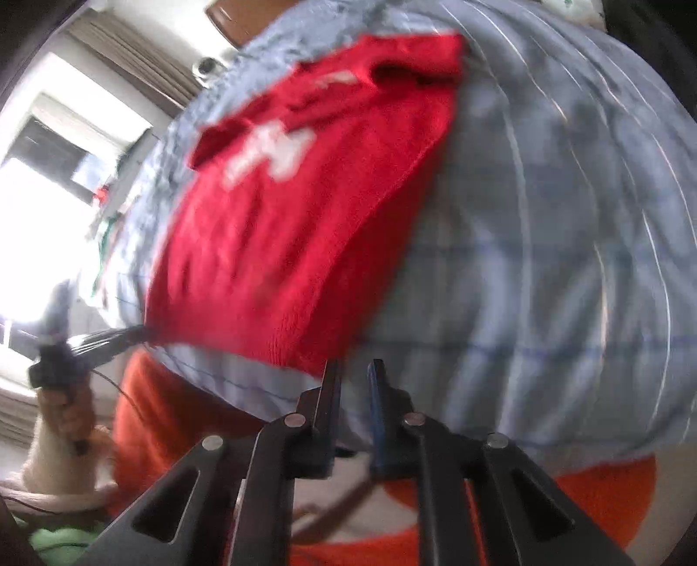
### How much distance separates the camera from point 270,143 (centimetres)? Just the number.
25.3

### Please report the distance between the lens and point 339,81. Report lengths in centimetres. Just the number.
25.6

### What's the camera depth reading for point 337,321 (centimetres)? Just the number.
15.4

